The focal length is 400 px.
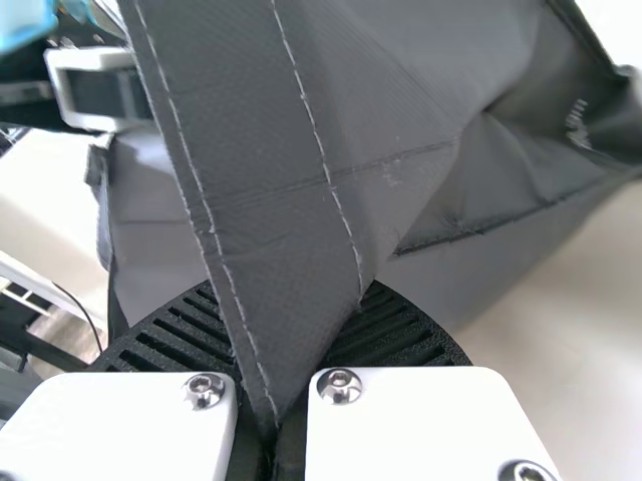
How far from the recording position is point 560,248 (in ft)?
1.208

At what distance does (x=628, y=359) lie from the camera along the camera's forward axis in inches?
11.82

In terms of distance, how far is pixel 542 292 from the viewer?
0.374m

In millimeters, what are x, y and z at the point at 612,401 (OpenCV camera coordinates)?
(216, 120, 289)

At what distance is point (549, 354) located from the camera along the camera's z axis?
33.5cm

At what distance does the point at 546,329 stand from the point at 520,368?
1.71 inches

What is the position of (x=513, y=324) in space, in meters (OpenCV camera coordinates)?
(0.181, 0.080, 0.370)

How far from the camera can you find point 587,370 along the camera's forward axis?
0.311m

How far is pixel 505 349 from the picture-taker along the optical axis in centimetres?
35.9

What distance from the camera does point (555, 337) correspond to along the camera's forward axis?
0.341 m

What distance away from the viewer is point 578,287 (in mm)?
358

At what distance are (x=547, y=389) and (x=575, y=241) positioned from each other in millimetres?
144

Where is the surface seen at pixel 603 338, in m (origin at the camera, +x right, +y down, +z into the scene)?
(0.230, 0.080, 0.319)

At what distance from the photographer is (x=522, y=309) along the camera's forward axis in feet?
1.230

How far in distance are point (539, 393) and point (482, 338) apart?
0.067m

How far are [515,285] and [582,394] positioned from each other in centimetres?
10.5
